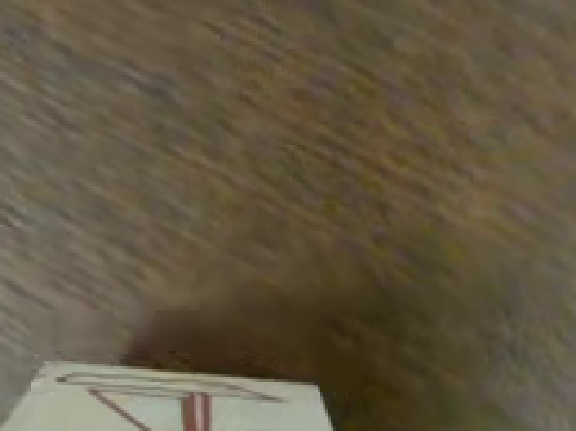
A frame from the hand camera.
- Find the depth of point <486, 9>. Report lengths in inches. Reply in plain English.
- That's 3.8 in.
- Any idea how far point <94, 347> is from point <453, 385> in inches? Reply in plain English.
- About 1.6 in apart.
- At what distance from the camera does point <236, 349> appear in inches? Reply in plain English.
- It's 3.9 in away.
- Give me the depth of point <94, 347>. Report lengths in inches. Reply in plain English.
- About 3.9 in.
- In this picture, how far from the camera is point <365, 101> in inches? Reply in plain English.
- 3.8 in from the camera.
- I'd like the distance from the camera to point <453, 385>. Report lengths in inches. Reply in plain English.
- I'd estimate 3.8 in.
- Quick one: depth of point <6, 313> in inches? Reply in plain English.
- Roughly 3.9 in from the viewpoint.
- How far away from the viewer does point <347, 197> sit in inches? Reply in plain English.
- It's about 3.8 in away.
